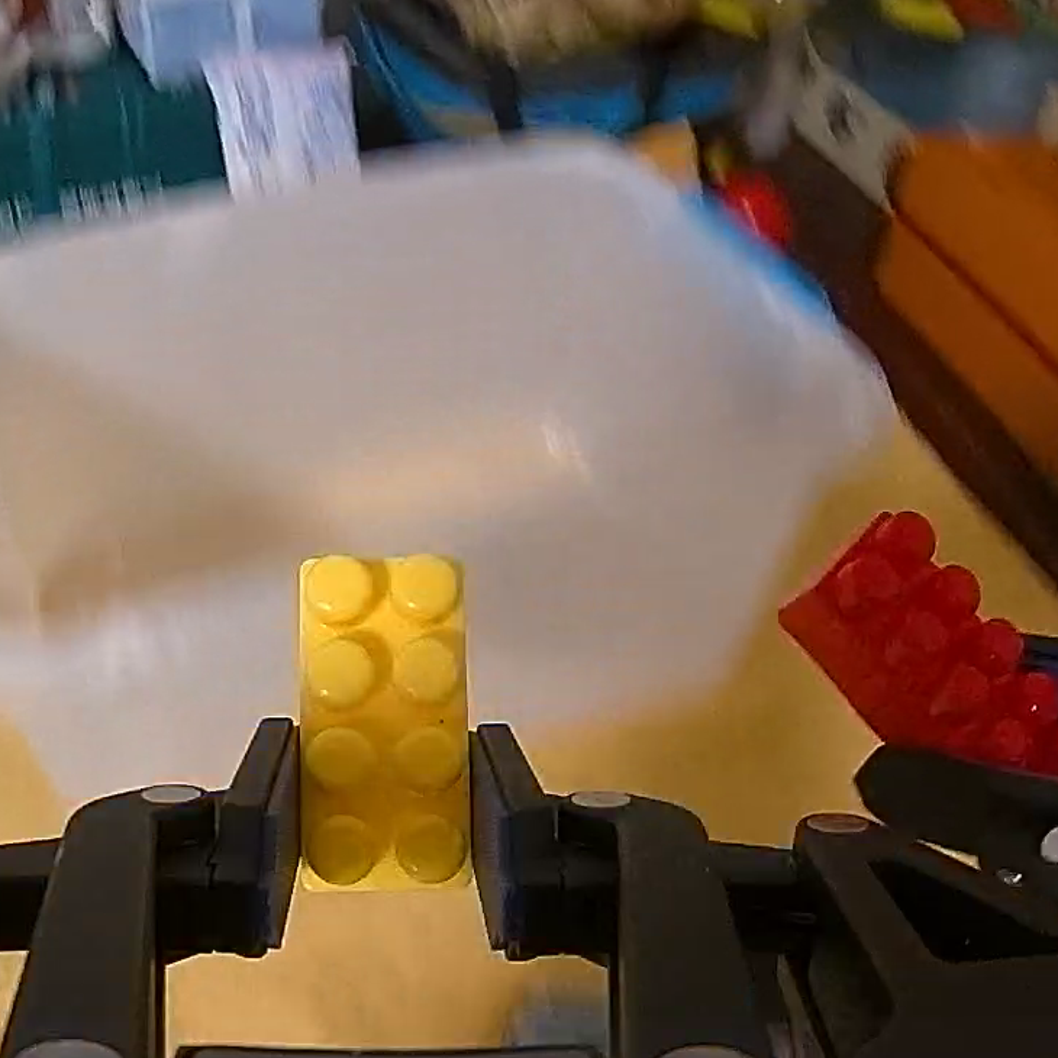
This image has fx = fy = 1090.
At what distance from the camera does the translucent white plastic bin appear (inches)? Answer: 17.0 in
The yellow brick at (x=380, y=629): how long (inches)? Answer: 1.6 in
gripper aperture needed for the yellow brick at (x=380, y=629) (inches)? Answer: 0.8 in
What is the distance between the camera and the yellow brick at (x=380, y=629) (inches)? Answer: 5.3 in
